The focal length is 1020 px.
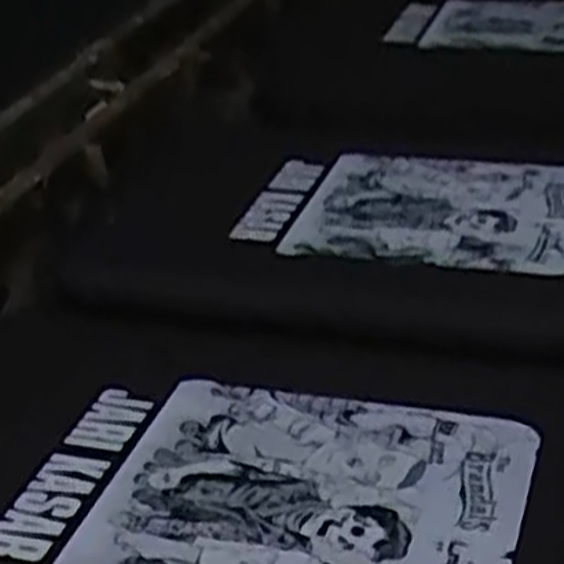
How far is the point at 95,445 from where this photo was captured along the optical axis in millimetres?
841

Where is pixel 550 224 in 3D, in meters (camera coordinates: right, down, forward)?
(0.289, -0.062, 1.090)

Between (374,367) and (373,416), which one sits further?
(374,367)

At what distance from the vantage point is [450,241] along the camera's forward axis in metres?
1.080

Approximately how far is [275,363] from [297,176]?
0.871 ft

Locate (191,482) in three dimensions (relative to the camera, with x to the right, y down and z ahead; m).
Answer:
(-0.070, 0.155, 0.786)

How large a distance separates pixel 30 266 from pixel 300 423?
0.440m

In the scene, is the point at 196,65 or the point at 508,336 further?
the point at 196,65

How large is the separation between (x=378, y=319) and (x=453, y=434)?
0.785 feet

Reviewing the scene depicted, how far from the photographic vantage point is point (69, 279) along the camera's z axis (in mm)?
1138

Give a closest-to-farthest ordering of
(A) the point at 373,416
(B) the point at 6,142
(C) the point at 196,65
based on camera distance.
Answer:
1. (A) the point at 373,416
2. (B) the point at 6,142
3. (C) the point at 196,65

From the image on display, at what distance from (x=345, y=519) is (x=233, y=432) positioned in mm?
141

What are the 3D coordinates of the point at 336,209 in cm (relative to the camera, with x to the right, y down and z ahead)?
(6.2, -8.2, 117.0)

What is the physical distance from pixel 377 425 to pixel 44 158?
0.702 meters

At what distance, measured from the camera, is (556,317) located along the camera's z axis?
106.7 cm

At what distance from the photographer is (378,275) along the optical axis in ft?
3.323

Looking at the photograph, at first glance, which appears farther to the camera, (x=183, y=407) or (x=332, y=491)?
(x=183, y=407)

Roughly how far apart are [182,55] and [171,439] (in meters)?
0.834

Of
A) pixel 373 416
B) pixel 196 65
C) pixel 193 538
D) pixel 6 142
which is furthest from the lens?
pixel 196 65

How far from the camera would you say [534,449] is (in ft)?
2.537

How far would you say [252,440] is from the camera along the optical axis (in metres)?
0.819

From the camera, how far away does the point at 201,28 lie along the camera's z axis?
5.083 ft

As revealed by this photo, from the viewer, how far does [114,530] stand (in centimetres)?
74.6
